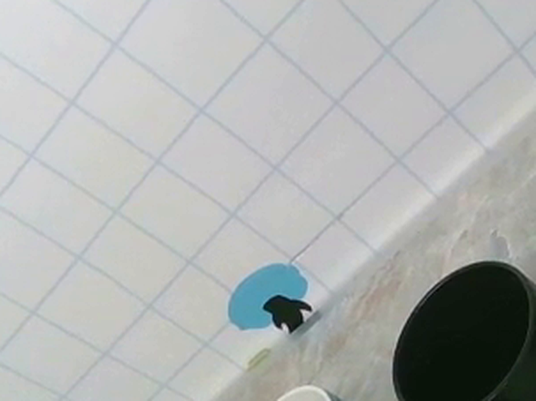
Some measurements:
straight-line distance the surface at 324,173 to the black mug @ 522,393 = 357 millimeters
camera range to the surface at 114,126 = 584 millimeters
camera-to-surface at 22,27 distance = 545 millimeters
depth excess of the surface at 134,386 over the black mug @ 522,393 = 465 millimeters
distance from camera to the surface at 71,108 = 577 millimeters
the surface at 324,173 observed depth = 604 millimeters
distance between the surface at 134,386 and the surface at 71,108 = 308 millimeters
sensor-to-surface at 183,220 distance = 629 millimeters
